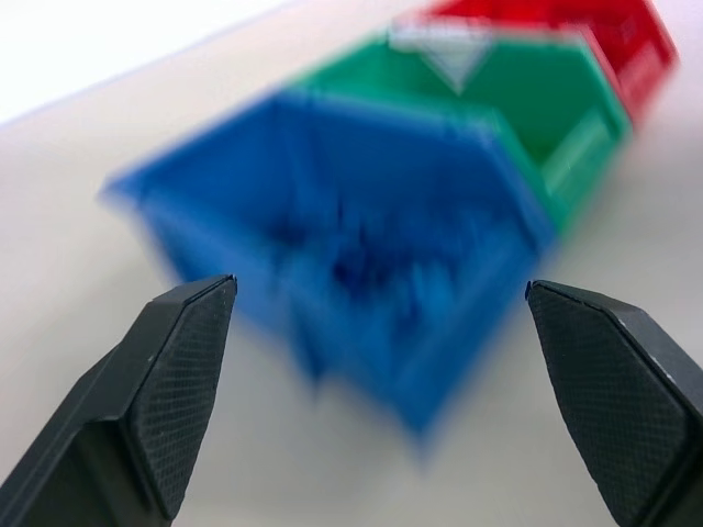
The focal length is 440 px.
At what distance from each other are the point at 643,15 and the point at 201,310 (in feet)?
1.302

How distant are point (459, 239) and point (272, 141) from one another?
120mm

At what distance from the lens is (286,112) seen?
9.58 inches

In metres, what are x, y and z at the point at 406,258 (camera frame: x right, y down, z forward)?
(0.028, -0.003, 0.214)

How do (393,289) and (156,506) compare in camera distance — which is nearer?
(156,506)

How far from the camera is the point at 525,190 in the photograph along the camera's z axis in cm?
18.8

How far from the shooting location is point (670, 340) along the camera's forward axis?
2.70 inches

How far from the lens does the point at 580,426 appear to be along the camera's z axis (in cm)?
7.9

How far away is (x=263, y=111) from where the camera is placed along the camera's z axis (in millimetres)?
236

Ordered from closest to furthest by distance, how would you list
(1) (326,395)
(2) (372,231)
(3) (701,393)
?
(3) (701,393) → (1) (326,395) → (2) (372,231)

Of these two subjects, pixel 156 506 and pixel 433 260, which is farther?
pixel 433 260

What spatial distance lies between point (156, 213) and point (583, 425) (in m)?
0.183

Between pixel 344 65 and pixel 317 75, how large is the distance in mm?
24

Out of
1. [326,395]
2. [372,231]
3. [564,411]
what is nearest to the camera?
[564,411]

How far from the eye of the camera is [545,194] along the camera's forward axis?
7.75 inches

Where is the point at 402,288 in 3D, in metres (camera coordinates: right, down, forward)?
(0.024, 0.011, 0.202)

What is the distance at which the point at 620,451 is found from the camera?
6.8 cm

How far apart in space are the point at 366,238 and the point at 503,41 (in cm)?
16.3

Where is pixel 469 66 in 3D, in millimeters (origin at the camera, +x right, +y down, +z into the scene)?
(82, -138, 299)

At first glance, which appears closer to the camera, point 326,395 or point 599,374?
point 599,374

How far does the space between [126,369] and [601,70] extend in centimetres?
29.5

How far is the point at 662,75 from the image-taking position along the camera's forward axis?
0.312m

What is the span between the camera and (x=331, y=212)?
0.863 feet
